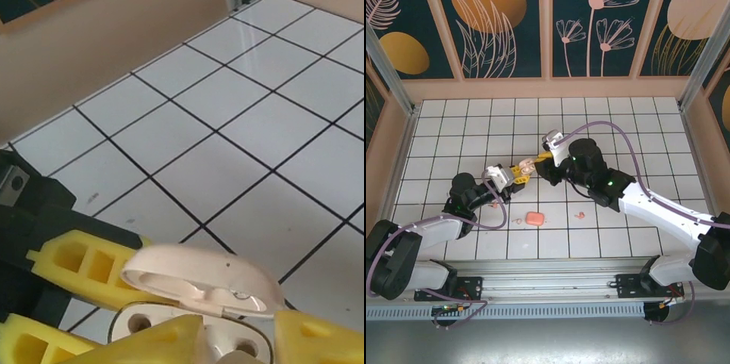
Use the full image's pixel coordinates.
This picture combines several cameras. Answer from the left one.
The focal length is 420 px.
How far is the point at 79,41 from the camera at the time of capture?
0.661m

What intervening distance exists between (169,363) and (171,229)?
368 mm

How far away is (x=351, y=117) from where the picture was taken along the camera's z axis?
1.573ft

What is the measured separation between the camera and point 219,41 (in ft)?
2.158

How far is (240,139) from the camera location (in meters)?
0.499

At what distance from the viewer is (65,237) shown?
157 millimetres

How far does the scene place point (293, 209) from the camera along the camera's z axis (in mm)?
415

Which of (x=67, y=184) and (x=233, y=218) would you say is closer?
(x=233, y=218)

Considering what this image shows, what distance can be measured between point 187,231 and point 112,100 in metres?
0.268

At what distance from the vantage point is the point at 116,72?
2.199 feet

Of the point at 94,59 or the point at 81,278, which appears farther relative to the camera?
the point at 94,59

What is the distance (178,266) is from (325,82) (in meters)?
0.473

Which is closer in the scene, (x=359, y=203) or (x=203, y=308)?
(x=203, y=308)

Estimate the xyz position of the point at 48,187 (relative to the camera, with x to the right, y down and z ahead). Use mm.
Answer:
(-59, 3, 194)

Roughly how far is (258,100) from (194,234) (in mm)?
215

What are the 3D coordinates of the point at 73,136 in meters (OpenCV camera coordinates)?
(-0.142, -0.060, 0.576)

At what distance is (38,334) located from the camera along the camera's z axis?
5.64 inches

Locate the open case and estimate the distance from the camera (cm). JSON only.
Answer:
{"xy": [197, 285], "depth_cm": 13.3}
